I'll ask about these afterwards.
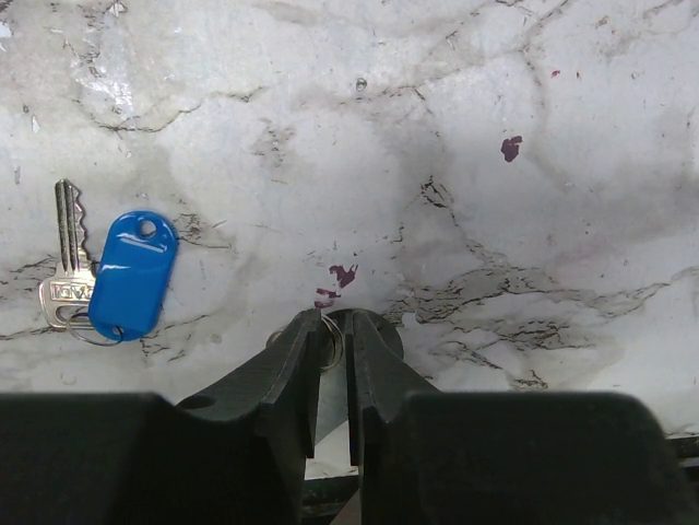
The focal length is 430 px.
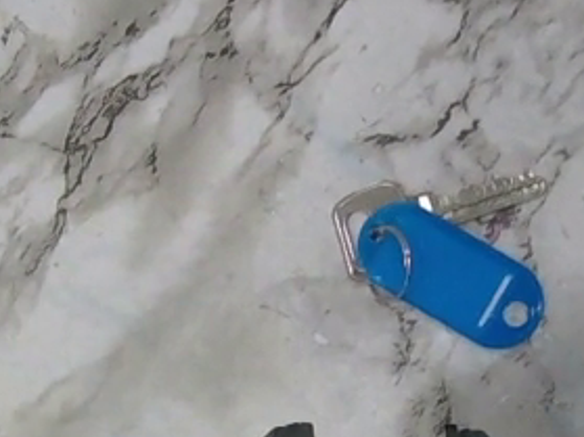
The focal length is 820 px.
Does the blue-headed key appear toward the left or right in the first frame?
Left
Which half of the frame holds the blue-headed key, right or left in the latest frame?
Right
